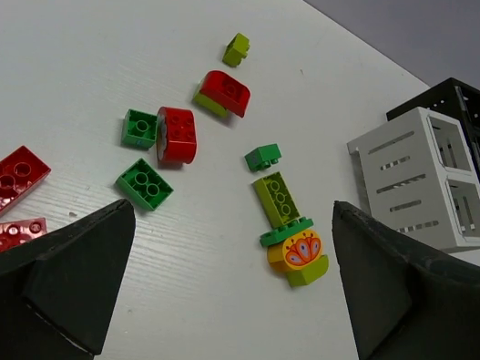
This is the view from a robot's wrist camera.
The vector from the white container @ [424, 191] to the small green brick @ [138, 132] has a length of 36.1 centimetres.
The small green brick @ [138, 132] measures 3.5 centimetres across.
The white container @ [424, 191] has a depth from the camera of 46.1 centimetres.
